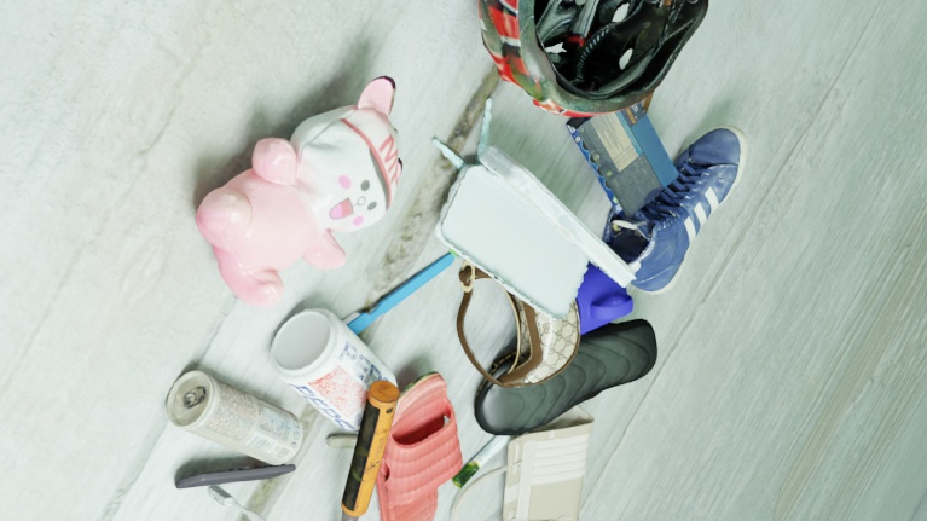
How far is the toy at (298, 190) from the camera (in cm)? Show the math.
Opposite edges: (200, 233), (395, 128)
Actual size across the line of sight ≈ 19.3 cm
Size in the image = sqrt((395 - 200)^2 + (233 - 128)^2) = 221 px
Focal length ≈ 1110 px
Depth = focal length * actual size / size in the image = 1110 * 19.3 / 221 = 96.9 cm
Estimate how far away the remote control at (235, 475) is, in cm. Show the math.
Opposite edges: (175, 482), (295, 469)
Actual size across the line of sight ≈ 11.5 cm
Size in the image = sqrt((295 - 175)^2 + (482 - 469)^2) = 121 px
Depth = focal length * actual size / size in the image = 1110 * 11.5 / 121 = 105.5 cm
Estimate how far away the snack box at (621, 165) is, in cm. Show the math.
Opposite edges: (592, 116), (631, 217)
Actual size across the line of sight ≈ 12.4 cm
Size in the image = sqrt((631 - 592)^2 + (217 - 116)^2) = 108 px
Depth = focal length * actual size / size in the image = 1110 * 12.4 / 108 = 127.4 cm
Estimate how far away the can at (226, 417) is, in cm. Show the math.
Opposite edges: (169, 390), (298, 451)
Actual size across the line of sight ≈ 13.1 cm
Size in the image = sqrt((298 - 169)^2 + (451 - 390)^2) = 143 px
Depth = focal length * actual size / size in the image = 1110 * 13.1 / 143 = 101.7 cm
